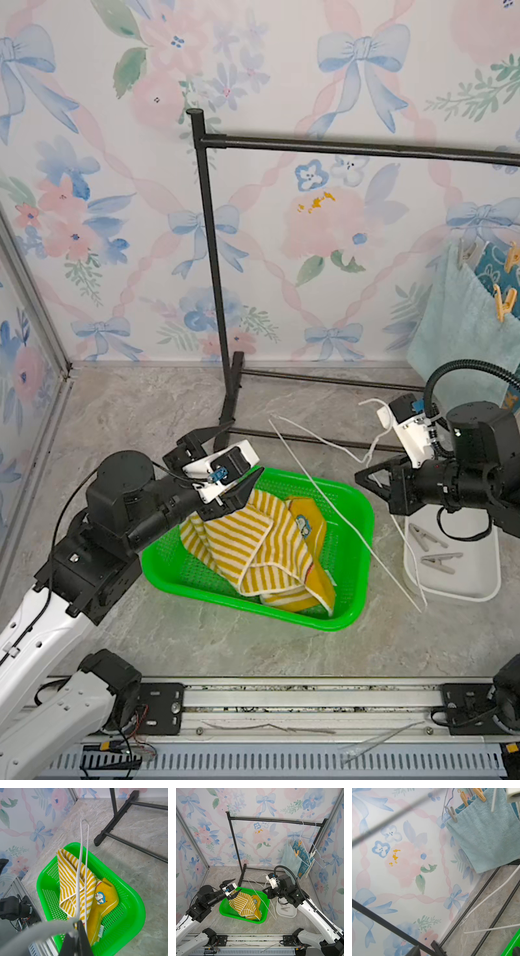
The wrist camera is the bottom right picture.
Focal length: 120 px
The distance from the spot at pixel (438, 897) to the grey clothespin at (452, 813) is 0.385 m.
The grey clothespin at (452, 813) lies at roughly 0.550 m from the camera.
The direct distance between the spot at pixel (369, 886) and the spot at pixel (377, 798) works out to 0.324 m.
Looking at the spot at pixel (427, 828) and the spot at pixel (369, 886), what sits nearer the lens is the spot at pixel (369, 886).
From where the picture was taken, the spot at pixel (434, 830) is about 0.675 m away.
